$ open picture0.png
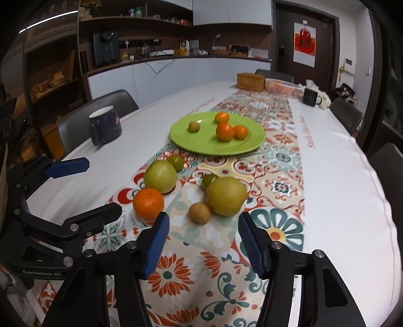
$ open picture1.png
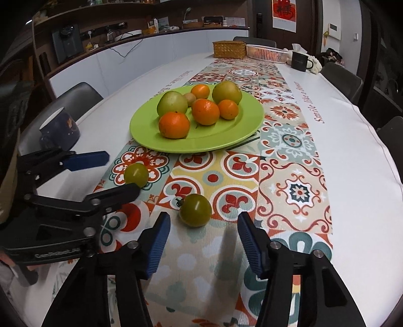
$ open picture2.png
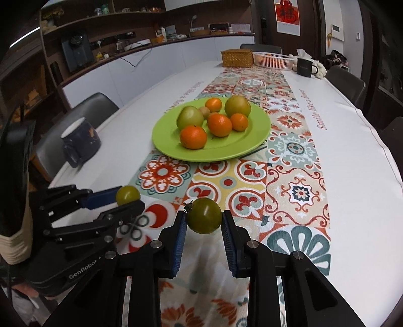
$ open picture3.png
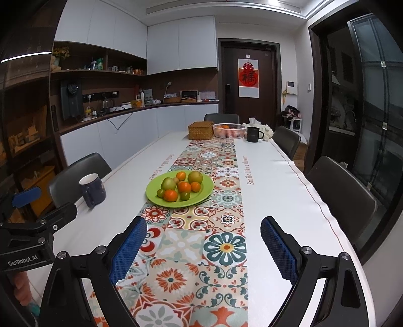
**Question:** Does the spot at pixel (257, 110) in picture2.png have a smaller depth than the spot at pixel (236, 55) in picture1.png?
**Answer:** yes

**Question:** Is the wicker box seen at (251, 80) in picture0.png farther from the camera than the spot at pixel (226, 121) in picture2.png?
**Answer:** yes

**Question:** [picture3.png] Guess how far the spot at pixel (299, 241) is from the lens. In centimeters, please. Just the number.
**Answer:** 28.7

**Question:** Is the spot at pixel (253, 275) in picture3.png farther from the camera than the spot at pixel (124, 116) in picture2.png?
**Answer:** no

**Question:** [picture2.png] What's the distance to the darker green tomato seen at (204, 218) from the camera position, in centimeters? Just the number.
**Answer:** 10.6

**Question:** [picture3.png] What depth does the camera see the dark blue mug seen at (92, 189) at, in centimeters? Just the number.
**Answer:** 40.3

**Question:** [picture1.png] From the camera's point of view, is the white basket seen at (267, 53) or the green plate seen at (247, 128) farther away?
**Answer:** white basket

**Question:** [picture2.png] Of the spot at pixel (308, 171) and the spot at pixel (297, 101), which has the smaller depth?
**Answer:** spot at pixel (308, 171)

